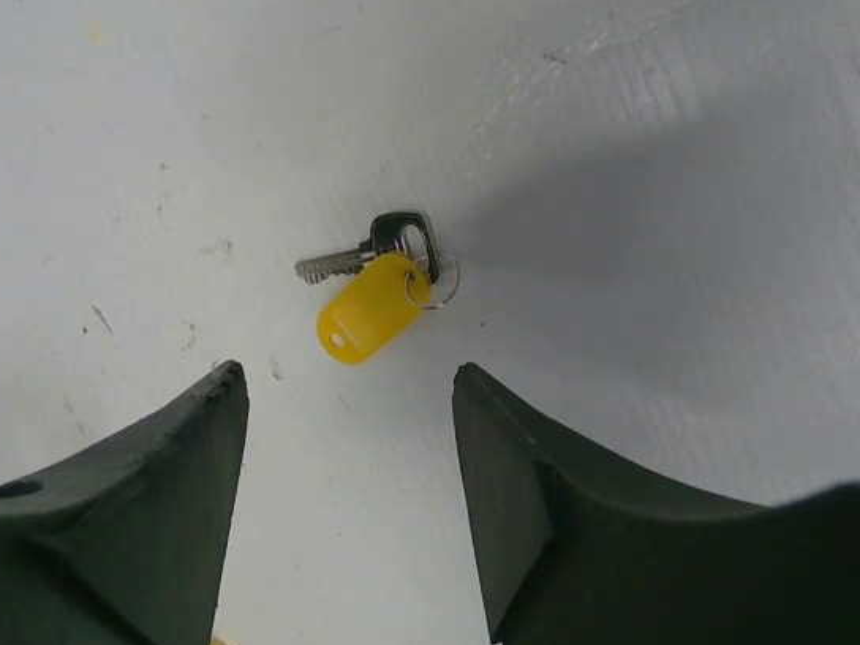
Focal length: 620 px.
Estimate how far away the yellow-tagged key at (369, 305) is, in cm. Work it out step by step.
Real size ≈ 2.1 cm
Opposite edges: (349, 285), (397, 333)
Size in the image = √((397 - 349)² + (333 - 285)²) = 68 px
Distance = focal length · real size / size in the image = 620 · 2.1 / 68 = 19.1 cm
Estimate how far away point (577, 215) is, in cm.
15.5
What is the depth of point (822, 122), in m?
0.124
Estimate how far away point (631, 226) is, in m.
0.149
